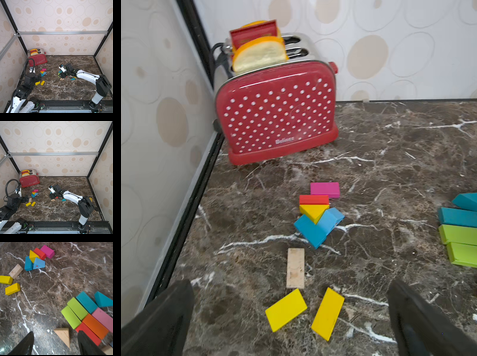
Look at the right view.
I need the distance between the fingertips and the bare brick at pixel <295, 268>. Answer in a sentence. The distance separating the bare brick at pixel <295, 268> from the fingertips is 0.263 metres.
